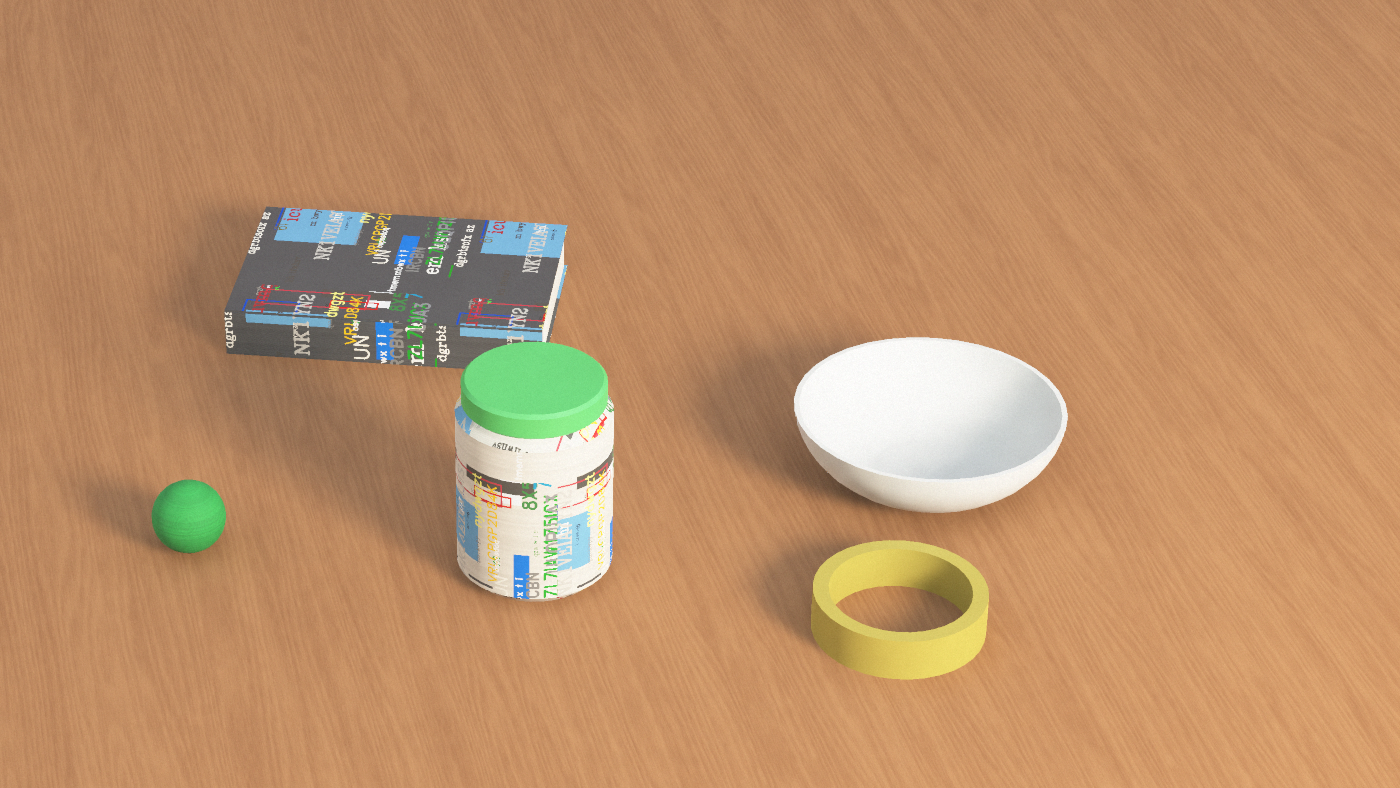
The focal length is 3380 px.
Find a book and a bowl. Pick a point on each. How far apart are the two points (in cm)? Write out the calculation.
Book: at (393, 287), depth ~ 202.2 cm
Bowl: at (929, 422), depth ~ 195.0 cm
Difference in the image plane ~ 32.6 cm
Depth difference = 202.2 - 195.0 = 7.2 cm
Total distance = sqrt(difference in the image plane**2 + depth difference**2) = sqrt(32.6**2 + 7.2**2) = 33.4 cm
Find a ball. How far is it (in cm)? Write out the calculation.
Position in the image: (188, 516)
Edge pixels: (152, 516), (225, 516)
Size in pixels = 225 - 152 = 73 px
Physical size ~ 3.9 cm
Depth = focal length * physical size / size in pixels = 3380 * 3.9 / 73 = 180.6 cm
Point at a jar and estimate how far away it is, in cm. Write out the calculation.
Position in the image: (534, 471)
Edge pixels: (534, 342), (534, 601)
Size in pixels = 601 - 342 = 259 px
Physical size ~ 13.7 cm
Depth = focal length * physical size / size in pixels = 3380 * 13.7 / 259 = 178.8 cm
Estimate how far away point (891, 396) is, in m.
1.954
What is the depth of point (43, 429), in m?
1.934
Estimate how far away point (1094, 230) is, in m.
2.164
